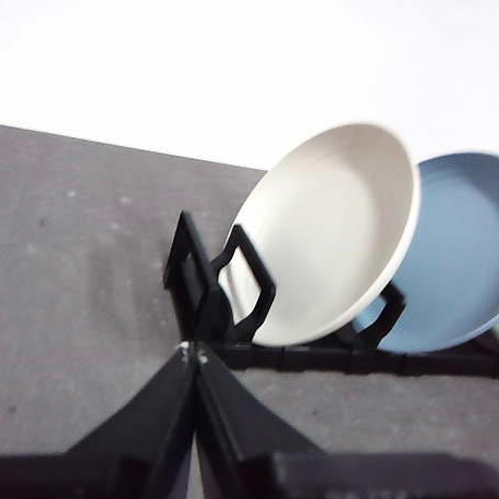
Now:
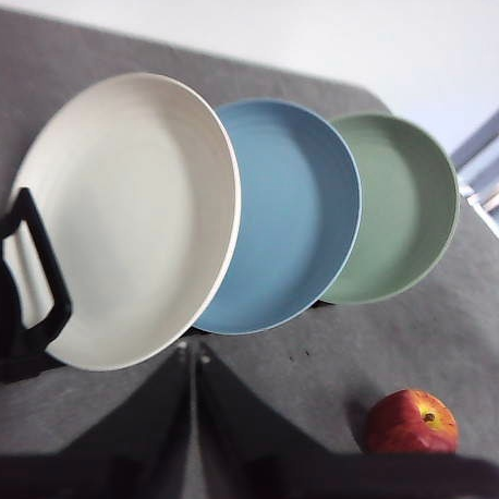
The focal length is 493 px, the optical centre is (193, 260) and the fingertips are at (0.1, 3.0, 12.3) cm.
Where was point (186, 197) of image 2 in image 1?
[372, 215]
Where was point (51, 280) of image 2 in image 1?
[259, 276]
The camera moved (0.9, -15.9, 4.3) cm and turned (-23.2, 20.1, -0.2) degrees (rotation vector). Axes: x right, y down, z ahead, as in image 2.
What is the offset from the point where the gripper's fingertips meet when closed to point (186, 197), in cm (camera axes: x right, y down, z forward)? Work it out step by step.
Same point in image 1: (372, 215)
Lens distortion: small
With the camera's turn undone = (372, 215) rotated by (23.2, -20.1, 0.2) degrees = (200, 2)
Disparity in y = 2 - 197 = -195 px
Pixels from centre = 2 - 260 = -258 px
Depth = (focal length × move down - pixels from centre × move ahead) / disparity = (493 × (-15.9) - (-258) × 4.3) / (-195) = (-7838.7 - (-1109.4)) / (-195) = -6729.3 / (-195) = 34.5 cm
Right of the camera = (x - centre x) × depth / focal length = (186 - 193) × 34.5 / 493 = -0.5 cm
Down from the camera = (y - centre y) × depth / focal length = (197 - 260) × 34.5 / 493 = -4.4 cm
Offset = (right, down, depth) - fingertips = (-0.5, -4.4, 34.5) - (0.1, 3.0, 12.3) = (-0.6, -7.4, 22.2) cm
Between the fingers? no
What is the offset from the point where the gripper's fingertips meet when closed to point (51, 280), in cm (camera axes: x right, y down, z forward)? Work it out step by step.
Same point in image 1: (259, 276)
Lens distortion: small
With the camera's turn undone = (259, 276) rotated by (23.2, -20.1, 0.2) degrees = (80, 64)
Disparity in y = 64 - 280 = -216 px
Pixels from centre = 64 - 260 = -196 px
Depth = (focal length × move down - pixels from centre × move ahead) / disparity = (493 × (-15.9) - (-196) × 4.3) / (-216) = (-7838.7 - (-842.8)) / (-216) = -6995.9 / (-216) = 32.4 cm
Right of the camera = (x - centre x) × depth / focal length = (51 - 193) × 32.4 / 493 = -9.3 cm
Down from the camera = (y - centre y) × depth / focal length = (280 - 260) × 32.4 / 493 = 1.3 cm
Offset = (right, down, depth) - fingertips = (-9.3, 1.3, 32.4) - (0.1, 3.0, 12.3) = (-9.4, -1.7, 20.1) cm
Between the fingers? no
